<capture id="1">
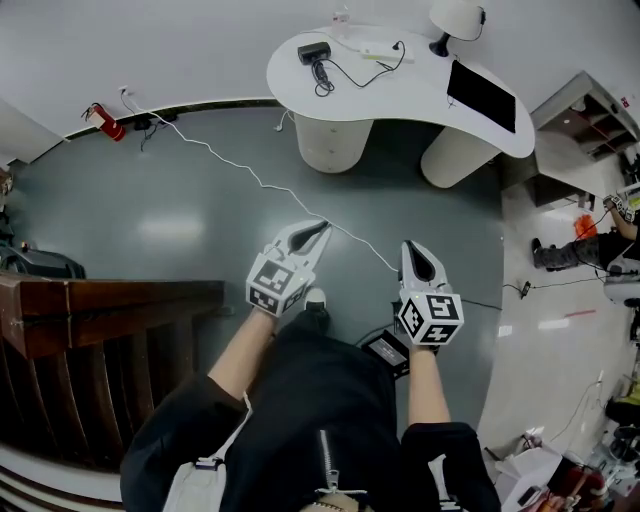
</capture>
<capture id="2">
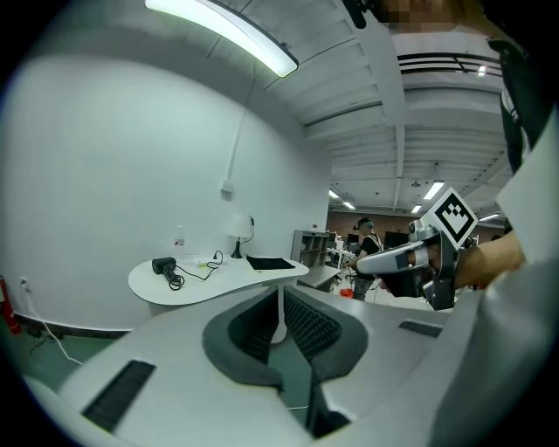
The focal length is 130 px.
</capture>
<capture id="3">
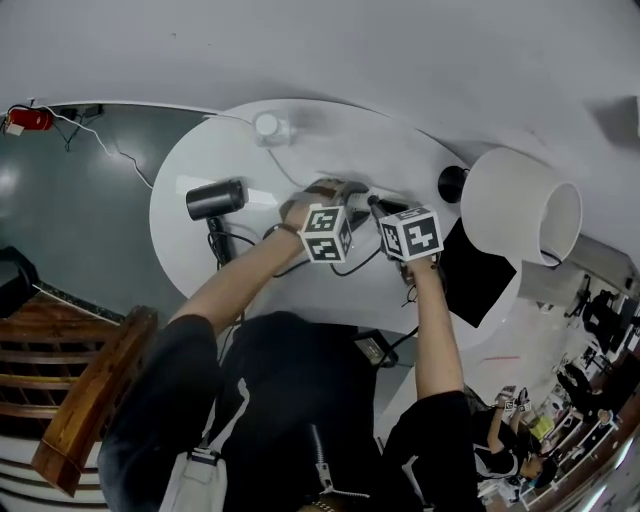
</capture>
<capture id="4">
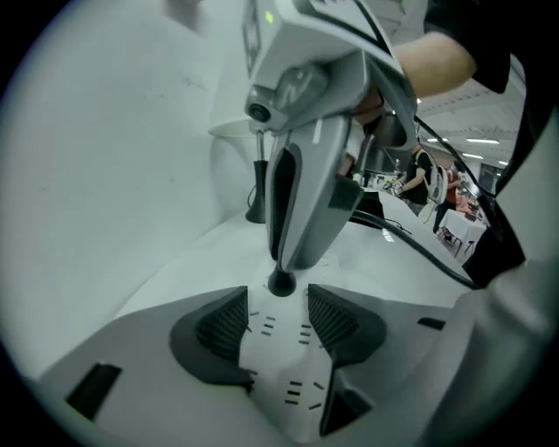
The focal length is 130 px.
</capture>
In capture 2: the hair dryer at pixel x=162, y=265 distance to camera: 52.0 centimeters
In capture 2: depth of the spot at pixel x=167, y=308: 37.3 centimeters
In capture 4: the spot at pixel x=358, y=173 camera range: 8.2 centimeters
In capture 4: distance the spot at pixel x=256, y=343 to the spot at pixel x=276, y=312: 2.8 centimeters
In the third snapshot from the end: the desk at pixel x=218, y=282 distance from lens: 60.7 centimeters
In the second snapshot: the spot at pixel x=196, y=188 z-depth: 87.4 centimeters
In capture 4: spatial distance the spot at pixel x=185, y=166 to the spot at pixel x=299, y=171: 22.5 centimeters
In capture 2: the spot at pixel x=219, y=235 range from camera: 104.8 centimeters
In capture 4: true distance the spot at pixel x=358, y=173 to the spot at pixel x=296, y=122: 6.4 centimeters
